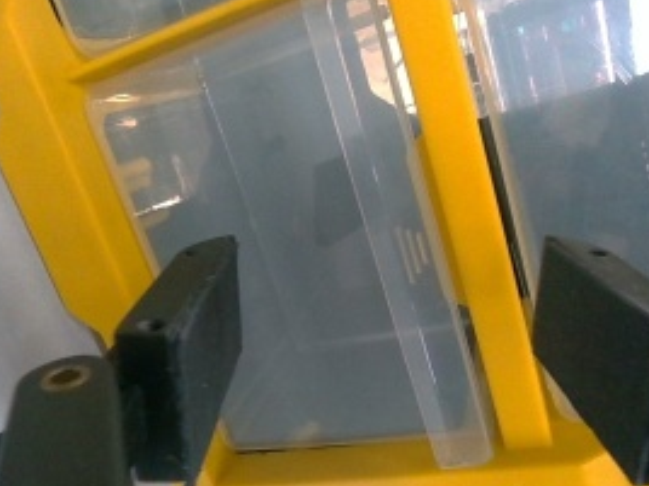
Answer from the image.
Input: In this photo, does pixel x=388, y=90 lie less than 8 cm from the point the shot was taken from? Yes or no?
Output: No
Input: Find the depth of pixel x=32, y=284. Roughly is fine.
Output: 14 cm
Input: Is pixel x=115, y=110 less than 6 cm out from the lens? Yes or no?
Output: No
